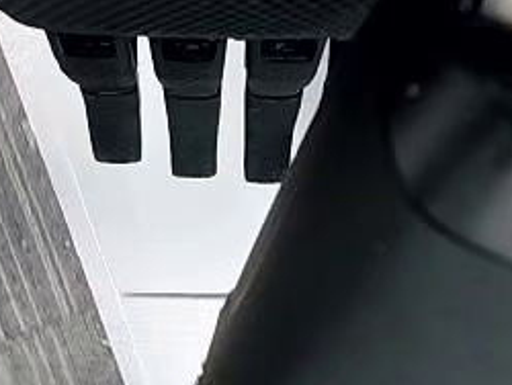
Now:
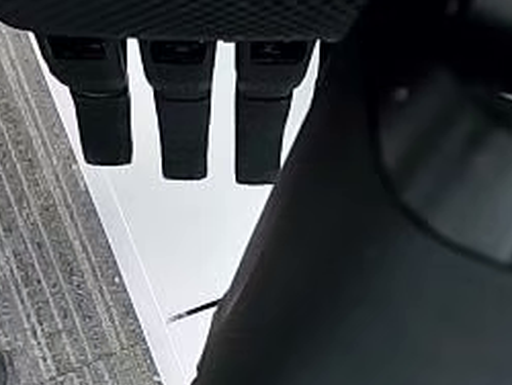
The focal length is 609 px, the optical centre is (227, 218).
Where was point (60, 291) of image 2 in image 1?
[8, 255]
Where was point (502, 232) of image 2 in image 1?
on the gripper
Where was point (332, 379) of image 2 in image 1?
on the gripper
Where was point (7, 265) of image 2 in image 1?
out of view
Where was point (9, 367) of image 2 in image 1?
out of view
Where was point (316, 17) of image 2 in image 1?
on the gripper
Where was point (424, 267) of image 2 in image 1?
on the gripper
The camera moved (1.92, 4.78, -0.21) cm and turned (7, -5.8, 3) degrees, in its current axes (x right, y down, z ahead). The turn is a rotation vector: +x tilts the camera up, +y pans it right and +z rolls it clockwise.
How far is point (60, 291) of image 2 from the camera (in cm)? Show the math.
Same point in image 1: (8, 255)
Lens distortion: small
With the camera's turn undone = (8, 255) rotated by (-7, 5.8, -3) degrees = (77, 338)
Shift in y = 338 - 291 = 47 px
Pixels from centre = 338 - 218 = 120 px
Depth = (focal length * move down - pixels from centre * move ahead) / shift = (609 * 4.78 - 120 * (-0.21)) / 47 = (2911.02 - (-25.2)) / 47 = 2936.22 / 47 = 62.5 cm
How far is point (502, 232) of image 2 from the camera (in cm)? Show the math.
Same point in image 1: it moves with the camera, so can't triangulate
Depth by eye: about 4.9 cm
